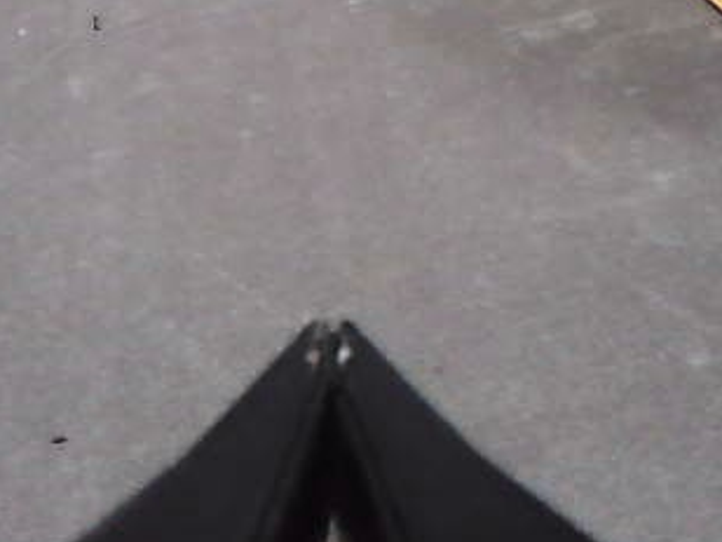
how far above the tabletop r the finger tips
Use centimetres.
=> 12cm.
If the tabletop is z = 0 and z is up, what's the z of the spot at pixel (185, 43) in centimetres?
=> 0cm.
